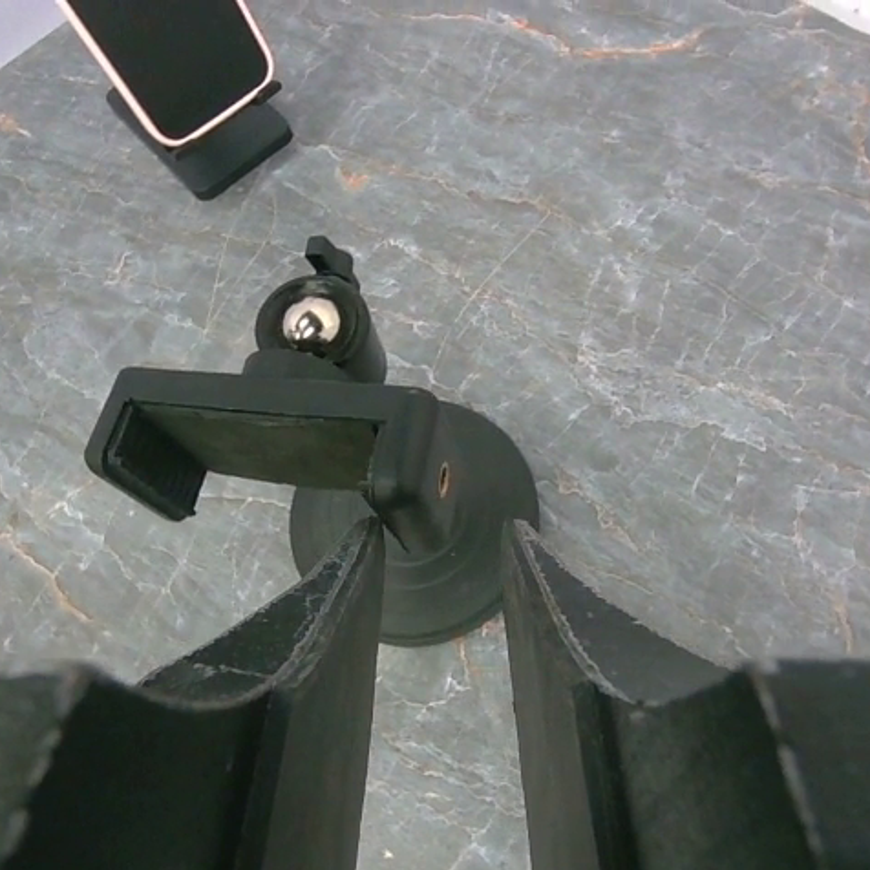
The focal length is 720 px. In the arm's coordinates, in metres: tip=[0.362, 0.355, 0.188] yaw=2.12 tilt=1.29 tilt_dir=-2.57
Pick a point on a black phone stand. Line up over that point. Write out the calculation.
Black phone stand: at (209, 163)
Where the gripper would land: (442, 539)
Error right in the image ~ -0.149 m
Error up in the image ~ 0.274 m
Image right, in the arm's axes = (cos(yaw), sin(yaw)) = (cos(2.12), sin(2.12)) = (-0.522, 0.853)
Image up, in the arm's axes = (-sin(yaw), cos(yaw)) = (-0.853, -0.522)
Move = error right * image right + error up * image up = -0.149 * (-0.522, 0.853) + 0.274 * (-0.853, -0.522) = (-0.156, -0.270) m
Target = tip + move = (0.362, 0.355) + (-0.156, -0.270) = (0.206, 0.085) m
Distance to move = sqrt((-0.156)**2 + (-0.270)**2) = 0.312 m
Already lined up (within 0.02 m)? 0.312 >= 0.02, so no
